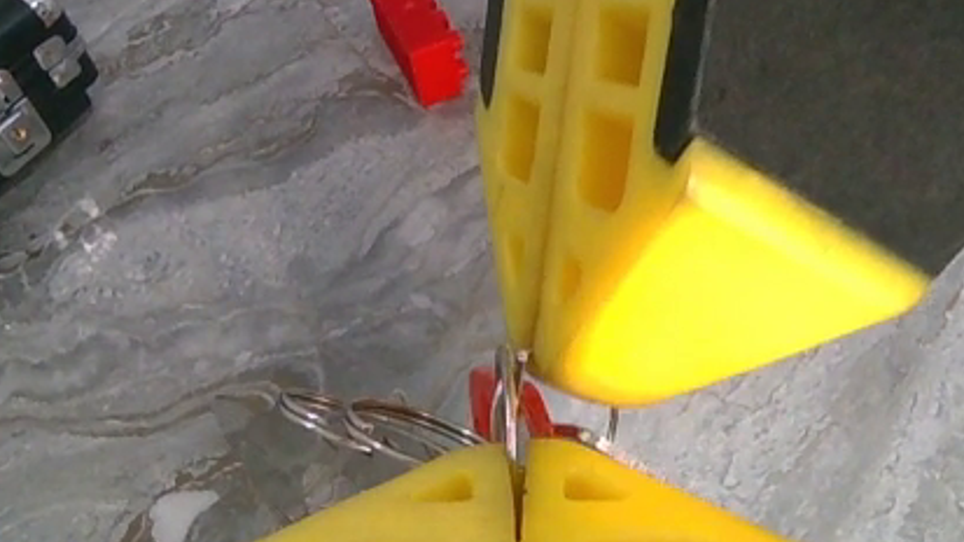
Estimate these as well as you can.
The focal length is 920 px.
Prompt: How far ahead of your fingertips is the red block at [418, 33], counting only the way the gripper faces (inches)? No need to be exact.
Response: 12 inches

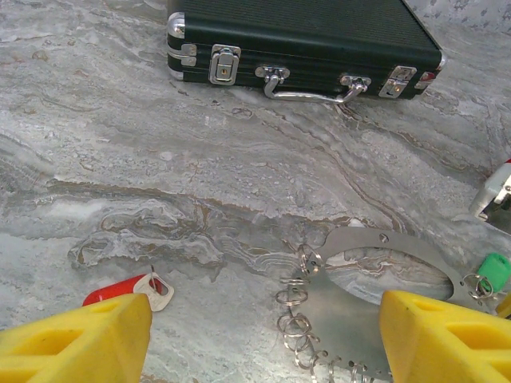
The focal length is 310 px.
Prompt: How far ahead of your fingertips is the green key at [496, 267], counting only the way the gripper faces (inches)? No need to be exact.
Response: 6 inches

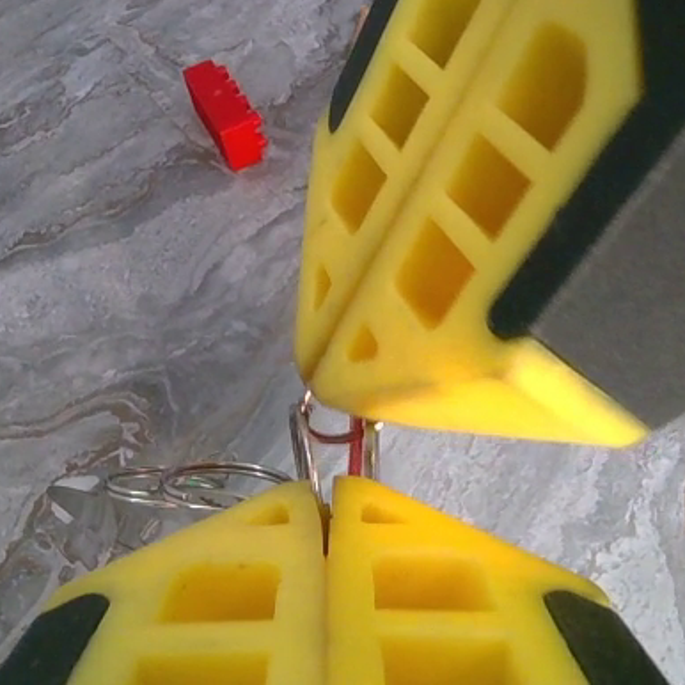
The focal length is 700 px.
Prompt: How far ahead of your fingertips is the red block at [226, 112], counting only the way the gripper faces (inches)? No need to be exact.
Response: 12 inches

